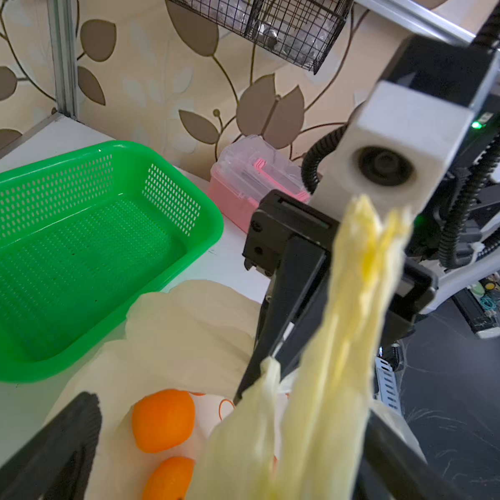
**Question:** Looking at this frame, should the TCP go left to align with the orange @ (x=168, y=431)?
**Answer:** yes

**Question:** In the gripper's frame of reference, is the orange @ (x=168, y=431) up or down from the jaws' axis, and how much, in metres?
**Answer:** down by 0.213 m

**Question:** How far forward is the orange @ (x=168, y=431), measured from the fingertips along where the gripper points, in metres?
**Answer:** 0.123 m

